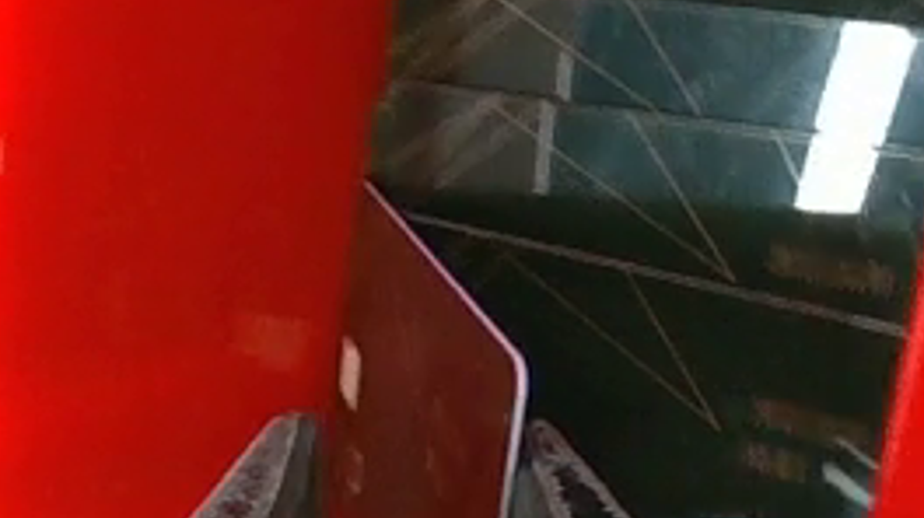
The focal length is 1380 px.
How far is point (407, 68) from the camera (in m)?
0.19
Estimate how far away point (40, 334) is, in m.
0.17
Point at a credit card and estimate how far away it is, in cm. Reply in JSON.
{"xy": [873, 78], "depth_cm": 15.9}
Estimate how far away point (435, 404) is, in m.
0.17
